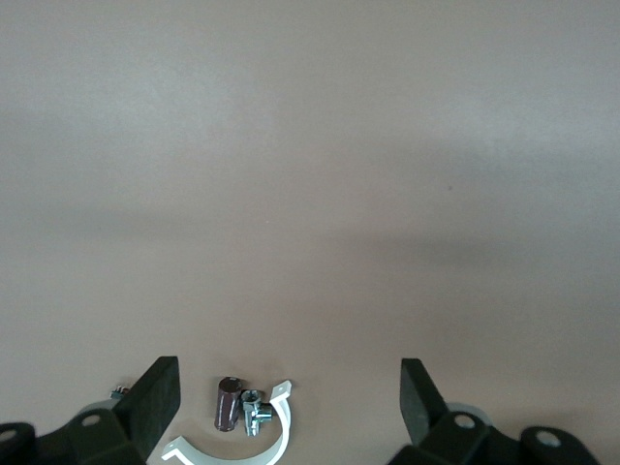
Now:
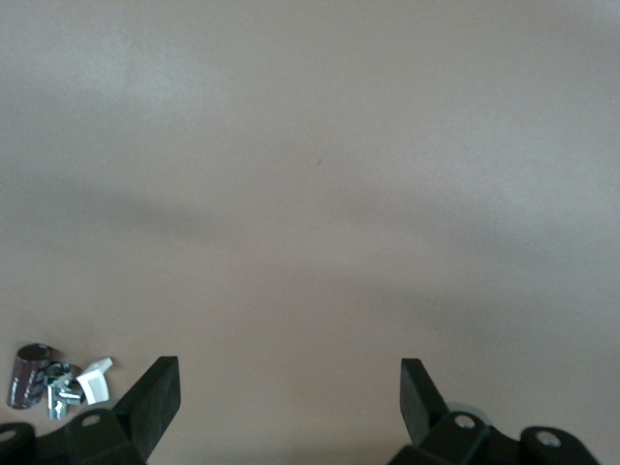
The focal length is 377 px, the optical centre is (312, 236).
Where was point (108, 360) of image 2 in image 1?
[287, 383]
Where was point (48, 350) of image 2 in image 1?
[238, 381]
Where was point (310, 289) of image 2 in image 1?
[453, 297]
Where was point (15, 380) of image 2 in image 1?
[220, 407]
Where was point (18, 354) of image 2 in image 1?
[219, 387]
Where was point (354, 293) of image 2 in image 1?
[492, 294]
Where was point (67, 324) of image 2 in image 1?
[250, 357]
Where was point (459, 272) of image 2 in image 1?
[587, 262]
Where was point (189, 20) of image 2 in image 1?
[328, 91]
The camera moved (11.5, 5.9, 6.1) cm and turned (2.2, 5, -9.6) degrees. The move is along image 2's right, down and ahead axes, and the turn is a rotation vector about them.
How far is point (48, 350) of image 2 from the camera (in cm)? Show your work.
Same point in image 1: (238, 381)
Lens distortion: small
Corrected for the turn = (238, 381) rotated by (-2.2, -5, 9.6) degrees = (176, 384)
Shift in x = 176 − 48 = 128 px
Pixels from centre = 176 − 312 = -136 px
Depth = (focal length × move right − pixels from centre × move ahead) / shift = (377 × 11.5 − (-136) × 6.1) / 128 = (4335.5 − (-829.6)) / 128 = 5165.1 / 128 = 40.4 cm
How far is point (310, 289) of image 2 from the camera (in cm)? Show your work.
Same point in image 1: (453, 297)
Lens distortion: small
Corrected for the turn = (453, 297) rotated by (-2.2, -5, 9.6) degrees = (405, 330)
Shift in x = 405 − 310 = 95 px
Pixels from centre = 405 − 312 = 93 px
Depth = (focal length × move right − pixels from centre × move ahead) / shift = (377 × 11.5 − 93 × 6.1) / 95 = (4335.5 − 567.3) / 95 = 3768.2 / 95 = 39.7 cm
